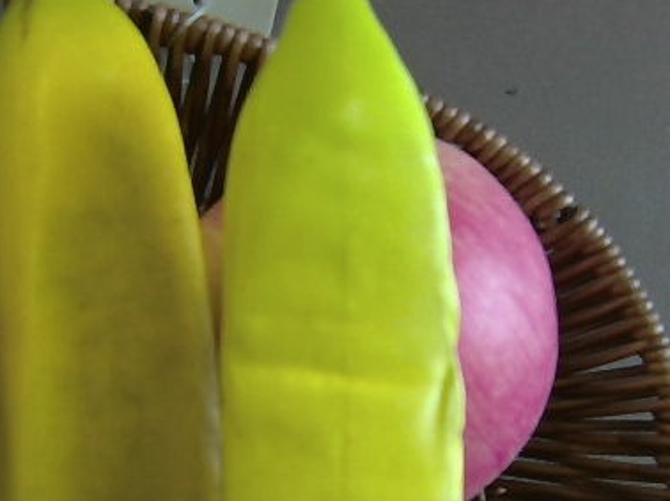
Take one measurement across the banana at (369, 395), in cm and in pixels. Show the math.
True size ≈ 3.1 cm
Edges: (222, 395), (463, 395)
Size in pixels = 463 − 222 = 241 px
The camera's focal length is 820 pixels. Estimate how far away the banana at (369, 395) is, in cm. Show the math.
Depth = focal length × true size ÷ size in pixels = 820 × 3.1 ÷ 241 = 10.5 cm
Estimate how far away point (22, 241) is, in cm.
13.3
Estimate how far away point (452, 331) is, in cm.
10.3
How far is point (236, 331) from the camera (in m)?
0.107
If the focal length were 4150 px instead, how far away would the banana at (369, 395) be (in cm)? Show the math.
Depth = focal length × true size ÷ size in pixels = 4150 × 3.1 ÷ 241 = 53.4 cm
